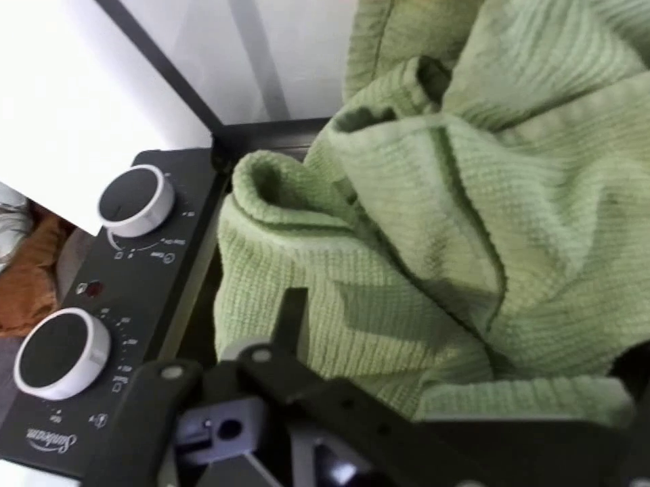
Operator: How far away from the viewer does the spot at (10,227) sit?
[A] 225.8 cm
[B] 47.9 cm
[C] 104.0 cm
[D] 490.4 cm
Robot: [C]
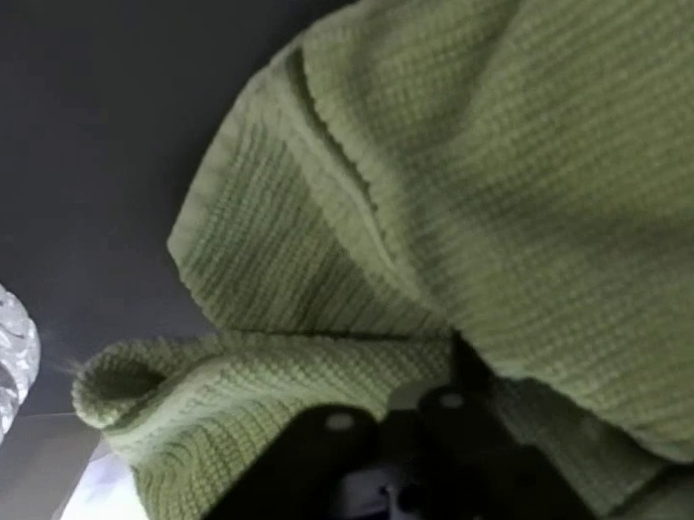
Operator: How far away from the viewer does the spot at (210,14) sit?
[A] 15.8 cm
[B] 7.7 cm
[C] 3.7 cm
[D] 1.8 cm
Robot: [A]
